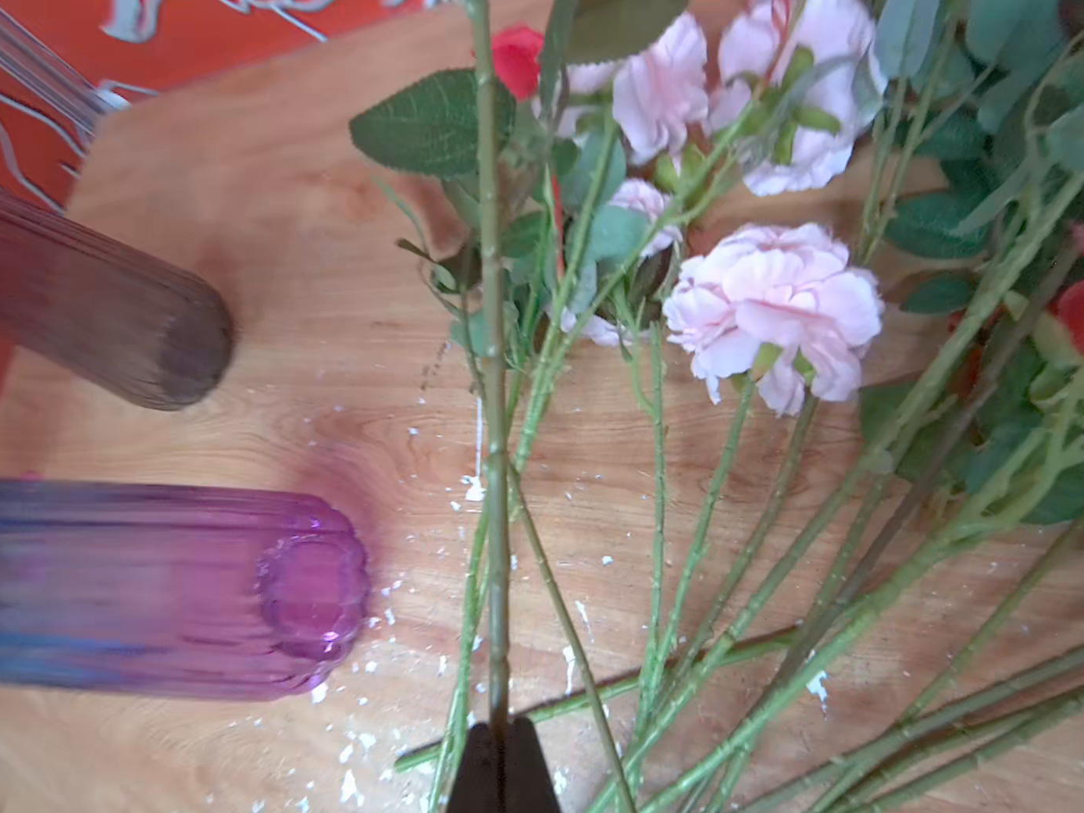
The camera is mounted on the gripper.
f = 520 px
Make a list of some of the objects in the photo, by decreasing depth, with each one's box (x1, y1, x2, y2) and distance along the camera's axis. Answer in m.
- pink artificial flower: [560, 178, 683, 348], 0.249 m
- pink artificial flower: [613, 13, 709, 165], 0.227 m
- pink artificial flower: [664, 223, 883, 415], 0.192 m

